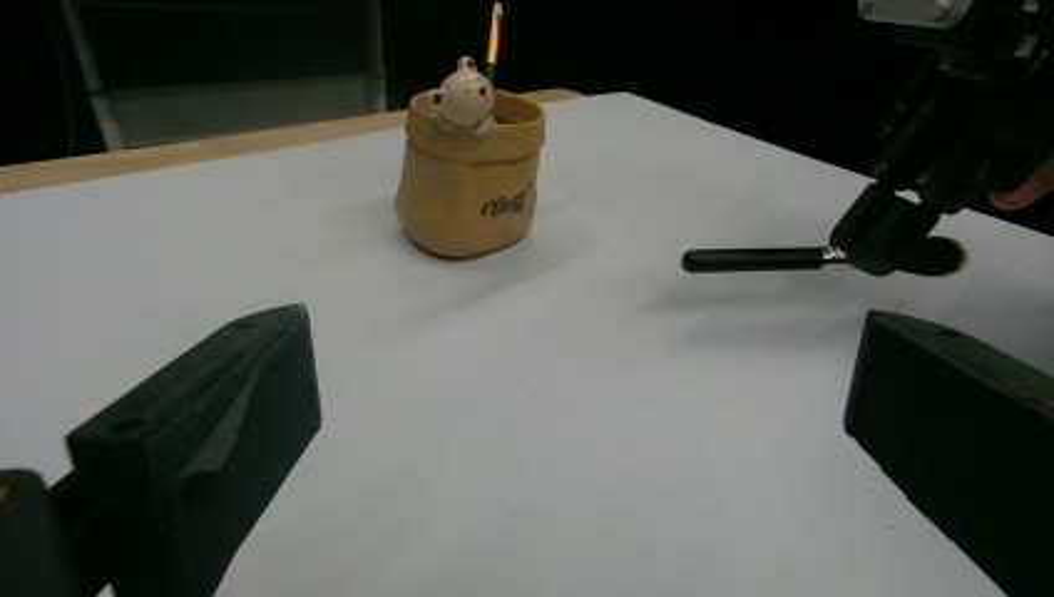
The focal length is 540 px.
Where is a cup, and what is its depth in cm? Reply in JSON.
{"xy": [468, 175], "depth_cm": 28.3}
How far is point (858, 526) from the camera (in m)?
0.196
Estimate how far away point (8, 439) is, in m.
0.185
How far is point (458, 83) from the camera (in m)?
0.255
